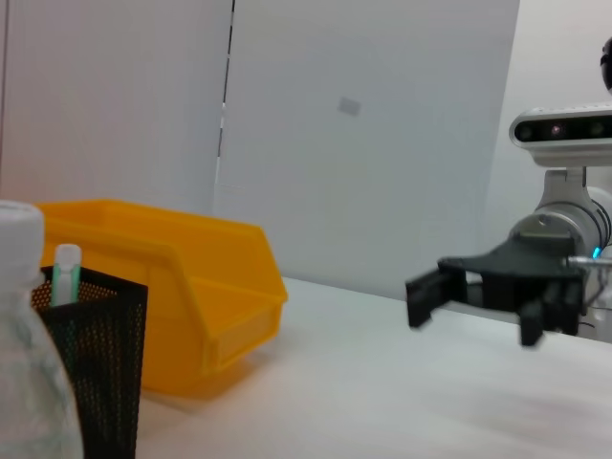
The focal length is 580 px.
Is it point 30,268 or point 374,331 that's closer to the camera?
Point 30,268.

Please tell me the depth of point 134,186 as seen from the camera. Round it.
Depth: 70 cm.

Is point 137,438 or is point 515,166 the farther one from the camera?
Point 515,166.

